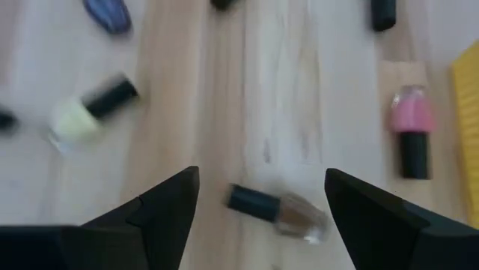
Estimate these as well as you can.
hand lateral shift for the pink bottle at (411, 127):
10 centimeters to the right.
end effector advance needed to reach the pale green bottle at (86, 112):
5 centimeters.
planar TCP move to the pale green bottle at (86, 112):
11 centimeters to the left and 2 centimeters up.
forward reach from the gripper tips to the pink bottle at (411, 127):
6 centimeters.
